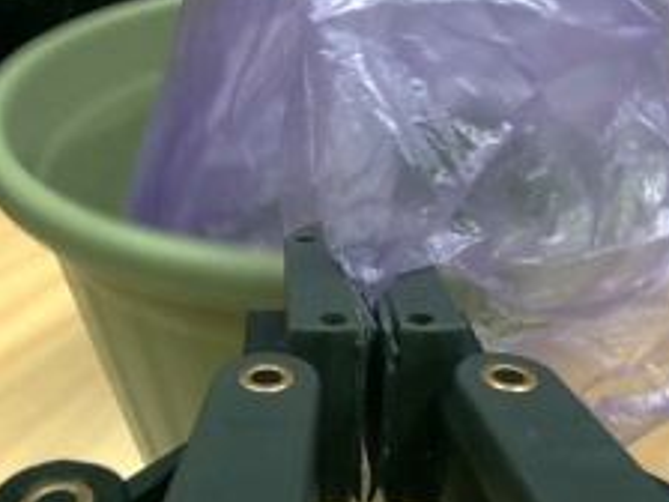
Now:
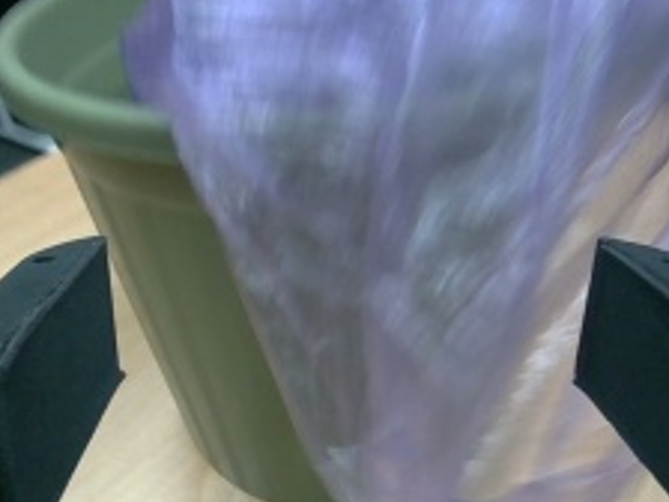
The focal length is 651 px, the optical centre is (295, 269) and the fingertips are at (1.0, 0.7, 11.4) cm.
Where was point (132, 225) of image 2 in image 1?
[126, 330]
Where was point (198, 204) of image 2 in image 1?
[212, 334]
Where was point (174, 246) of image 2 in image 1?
[173, 357]
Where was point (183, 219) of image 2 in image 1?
[187, 340]
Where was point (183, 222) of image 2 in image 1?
[186, 342]
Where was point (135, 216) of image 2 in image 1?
[131, 324]
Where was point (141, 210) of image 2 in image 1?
[139, 321]
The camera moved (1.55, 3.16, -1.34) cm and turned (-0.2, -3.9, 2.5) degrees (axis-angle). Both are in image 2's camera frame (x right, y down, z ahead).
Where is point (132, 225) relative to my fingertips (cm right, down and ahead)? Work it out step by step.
In image 1: (126, 330)
Lens distortion: small
With the camera's turn undone = (126, 330) rotated by (0.2, 3.9, -2.5) degrees = (175, 333)
Parallax in y = 333 - 225 = 108 px
Pixels from centre = 333 - 269 = 64 px
Depth = (focal length × move down - pixels from centre × move ahead) / parallax = (651 × 3.16 - 64 × (-1.34)) / 108 = (2057.16 - (-85.76)) / 108 = 2142.92 / 108 = 19.8 cm
Right of the camera = (x - centre x) × depth / focal length = (132 - 295) × 19.8 / 651 = -5.0 cm
Down from the camera = (y - centre y) × depth / focal length = (225 - 269) × 19.8 / 651 = -1.3 cm
Offset = (right, down, depth) - fingertips = (-5.0, -1.3, 19.8) - (1.0, 0.7, 11.4) = (-6.0, -2.0, 8.4) cm
Between the fingers? no
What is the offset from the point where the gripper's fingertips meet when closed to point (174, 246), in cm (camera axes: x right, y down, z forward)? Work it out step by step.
In image 1: (173, 357)
Lens distortion: small
With the camera's turn undone = (173, 357) rotated by (0.2, 3.9, -2.5) degrees = (222, 358)
Parallax in y = 358 - 246 = 112 px
Pixels from centre = 358 - 269 = 89 px
Depth = (focal length × move down - pixels from centre × move ahead) / parallax = (651 × 3.16 - 89 × (-1.34)) / 112 = (2057.16 - (-119.26)) / 112 = 2176.42 / 112 = 19.4 cm
Right of the camera = (x - centre x) × depth / focal length = (174 - 295) × 19.4 / 651 = -3.6 cm
Down from the camera = (y - centre y) × depth / focal length = (246 - 269) × 19.4 / 651 = -0.7 cm
Offset = (right, down, depth) - fingertips = (-3.6, -0.7, 19.4) - (1.0, 0.7, 11.4) = (-4.6, -1.4, 8.0) cm
Between the fingers? no
